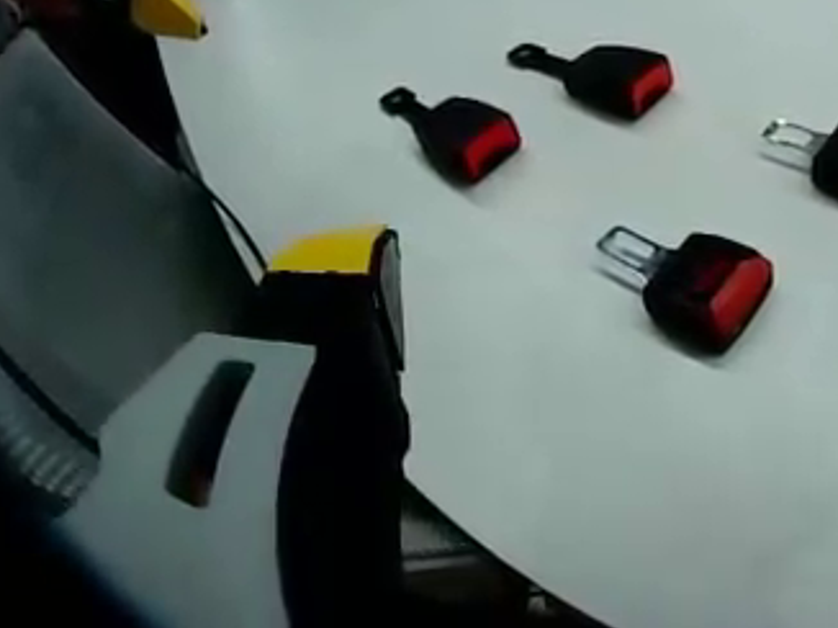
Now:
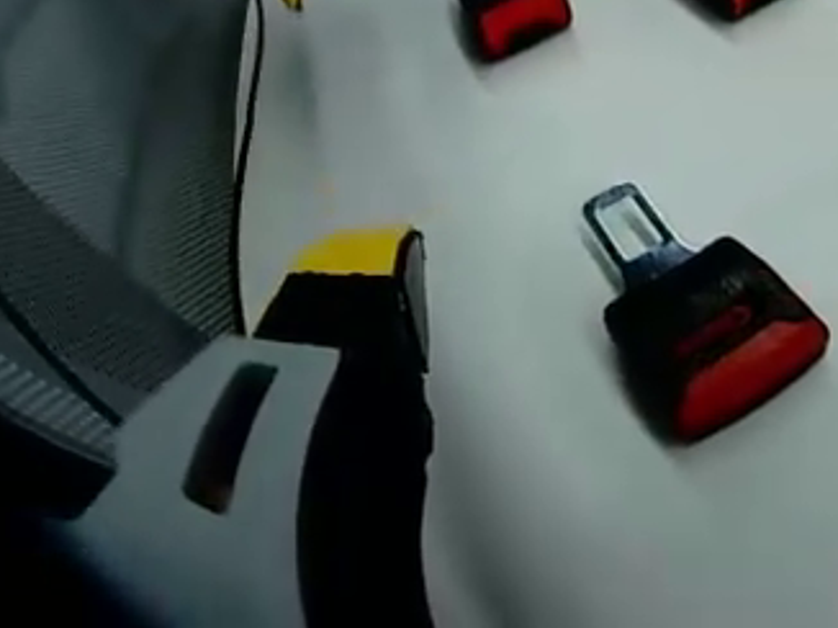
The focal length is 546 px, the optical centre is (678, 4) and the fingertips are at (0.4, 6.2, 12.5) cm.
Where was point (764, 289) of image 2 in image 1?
[731, 248]
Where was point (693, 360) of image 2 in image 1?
[707, 295]
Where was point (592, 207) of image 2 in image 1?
[602, 244]
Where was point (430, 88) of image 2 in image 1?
[431, 214]
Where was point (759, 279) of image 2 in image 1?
[725, 245]
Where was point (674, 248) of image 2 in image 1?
[663, 250]
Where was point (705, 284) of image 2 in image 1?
[695, 258]
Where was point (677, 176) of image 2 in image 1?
[639, 219]
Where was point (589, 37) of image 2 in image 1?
[536, 152]
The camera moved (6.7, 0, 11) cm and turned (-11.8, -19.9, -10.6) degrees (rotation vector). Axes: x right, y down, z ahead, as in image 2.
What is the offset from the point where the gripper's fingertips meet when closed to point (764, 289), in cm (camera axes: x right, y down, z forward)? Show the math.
In image 1: (731, 248)
Lens distortion: significant, but it mostly cancels in the depth
With the camera's turn undone = (731, 248) rotated by (11.8, 19.9, 10.6) degrees = (887, 160)
Disparity in y = 160 - 289 = -129 px
Pixels from centre = 160 - 4 = 156 px
Depth = (focal length * move down - pixels from centre * move ahead) / disparity = (546 * 0 - 156 * 11) / (-129) = (0 - 1716) / (-129) = -1716 / (-129) = 13.3 cm
Right of the camera ≈ 2.3 cm
Down from the camera ≈ 7.8 cm
From the fingertips = (right, down, depth) - fingertips = (2.3, 7.8, 13.3) - (0.4, 6.2, 12.5) = (1.9, 1.6, 0.8) cm
Between the fingers? maybe
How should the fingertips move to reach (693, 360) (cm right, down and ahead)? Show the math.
In image 1: (707, 295)
Lens distortion: significant, but it mostly cancels in the depth
With the camera's turn undone = (707, 295) rotated by (11.8, 19.9, 10.6) degrees = (852, 194)
Disparity in y = 194 - 360 = -166 px
Pixels from centre = 194 - 4 = 190 px
Depth = (focal length * move down - pixels from centre * move ahead) / disparity = (546 * 0 - 190 * 11) / (-166) = (0 - 2090) / (-166) = -2090 / (-166) = 12.6 cm
Right of the camera ≈ 0.4 cm
Down from the camera ≈ 9.7 cm
From the fingertips = (right, down, depth) - fingertips = (0.4, 9.7, 12.6) - (0.4, 6.2, 12.5) = (0.0, 3.5, 0.1) cm
Between the fingers? no
